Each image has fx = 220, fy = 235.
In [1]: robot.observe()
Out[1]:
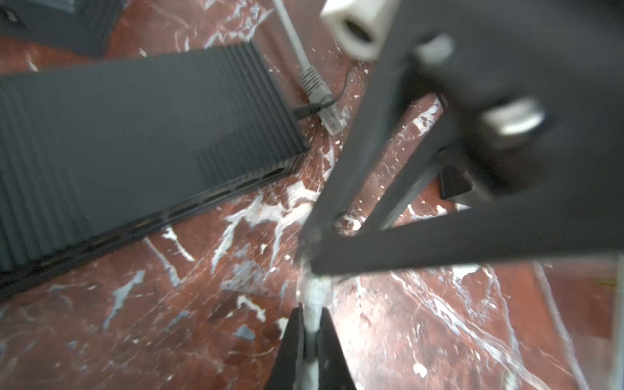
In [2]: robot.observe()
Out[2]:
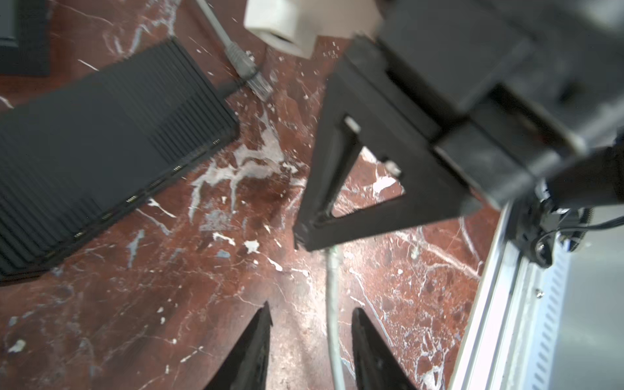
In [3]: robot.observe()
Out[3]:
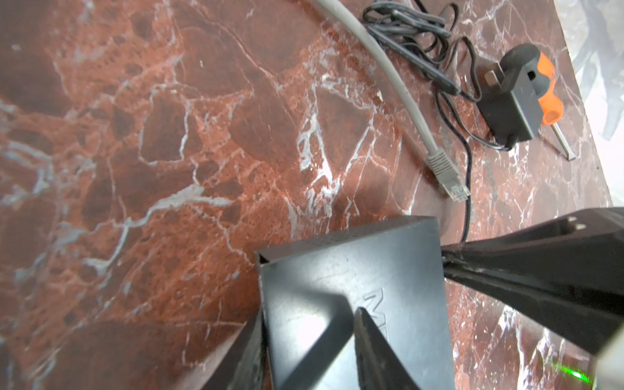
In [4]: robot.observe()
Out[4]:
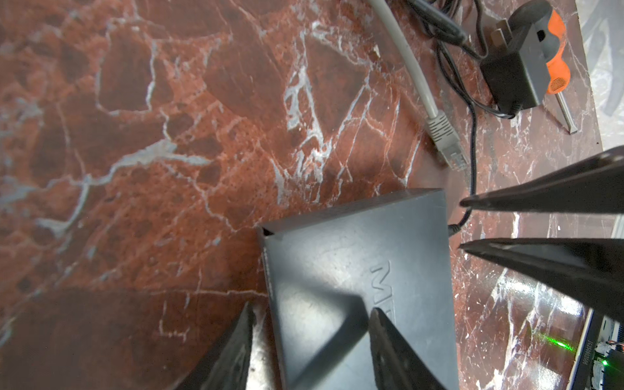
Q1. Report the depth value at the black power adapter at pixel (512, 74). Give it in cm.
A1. 16.8

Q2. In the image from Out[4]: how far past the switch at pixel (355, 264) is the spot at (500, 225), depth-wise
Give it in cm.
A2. 10.9

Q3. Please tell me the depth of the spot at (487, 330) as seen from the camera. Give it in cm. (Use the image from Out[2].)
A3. 23.1

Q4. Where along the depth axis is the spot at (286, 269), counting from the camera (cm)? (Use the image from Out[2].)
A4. 17.1

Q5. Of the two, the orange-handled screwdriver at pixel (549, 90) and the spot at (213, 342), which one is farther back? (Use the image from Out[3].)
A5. orange-handled screwdriver at pixel (549, 90)

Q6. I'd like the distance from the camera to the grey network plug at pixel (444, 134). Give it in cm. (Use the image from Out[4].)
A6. 14.3

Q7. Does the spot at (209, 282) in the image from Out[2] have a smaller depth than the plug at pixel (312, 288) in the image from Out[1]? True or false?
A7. False

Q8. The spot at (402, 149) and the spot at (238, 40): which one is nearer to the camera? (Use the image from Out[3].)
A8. spot at (238, 40)

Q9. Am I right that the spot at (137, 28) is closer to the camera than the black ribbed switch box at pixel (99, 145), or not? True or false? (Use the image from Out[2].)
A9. False

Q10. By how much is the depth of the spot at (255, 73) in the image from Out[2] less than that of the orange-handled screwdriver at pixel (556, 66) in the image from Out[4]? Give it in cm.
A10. 3.3

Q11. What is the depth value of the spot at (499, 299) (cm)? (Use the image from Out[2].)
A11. 24.4

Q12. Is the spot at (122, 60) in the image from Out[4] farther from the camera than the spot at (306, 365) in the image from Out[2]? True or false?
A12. False

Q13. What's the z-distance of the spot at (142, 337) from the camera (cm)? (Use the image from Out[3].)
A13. 8.4

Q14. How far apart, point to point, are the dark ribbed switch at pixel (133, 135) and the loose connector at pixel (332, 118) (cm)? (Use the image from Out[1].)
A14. 10.4

